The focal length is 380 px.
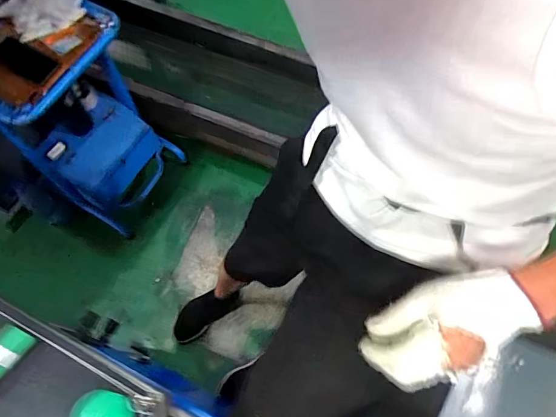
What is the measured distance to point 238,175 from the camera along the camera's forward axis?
1.51 meters

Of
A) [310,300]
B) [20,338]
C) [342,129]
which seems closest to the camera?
[20,338]

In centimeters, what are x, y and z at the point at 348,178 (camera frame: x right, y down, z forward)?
(9.2, -3.8, 51.5)

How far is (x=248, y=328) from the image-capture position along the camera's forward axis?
1.25m

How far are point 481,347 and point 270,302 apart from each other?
985mm

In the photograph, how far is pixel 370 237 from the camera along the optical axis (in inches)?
19.80

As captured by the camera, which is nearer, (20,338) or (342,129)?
(20,338)

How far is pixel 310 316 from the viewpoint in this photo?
554 millimetres

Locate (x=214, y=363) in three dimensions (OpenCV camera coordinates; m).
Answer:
(-0.202, 0.493, 1.158)

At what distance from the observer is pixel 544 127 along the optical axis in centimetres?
23.3

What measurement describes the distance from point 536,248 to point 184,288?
44.06 inches

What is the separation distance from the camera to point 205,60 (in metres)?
1.58

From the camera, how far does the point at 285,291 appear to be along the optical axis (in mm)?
1332

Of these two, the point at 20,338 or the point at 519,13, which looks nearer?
the point at 519,13

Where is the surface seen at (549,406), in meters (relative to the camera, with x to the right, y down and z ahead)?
(0.720, 0.531, 1.030)

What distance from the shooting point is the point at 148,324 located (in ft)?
4.12

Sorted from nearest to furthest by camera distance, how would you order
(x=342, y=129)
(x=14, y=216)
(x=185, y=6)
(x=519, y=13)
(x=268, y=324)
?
1. (x=519, y=13)
2. (x=342, y=129)
3. (x=268, y=324)
4. (x=14, y=216)
5. (x=185, y=6)

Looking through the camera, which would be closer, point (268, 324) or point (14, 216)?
point (268, 324)

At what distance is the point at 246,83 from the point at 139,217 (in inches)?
27.62

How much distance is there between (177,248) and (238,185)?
13.48 inches

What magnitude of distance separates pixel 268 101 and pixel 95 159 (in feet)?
2.38

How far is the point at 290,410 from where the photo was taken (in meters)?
0.49

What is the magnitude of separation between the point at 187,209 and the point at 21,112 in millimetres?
713
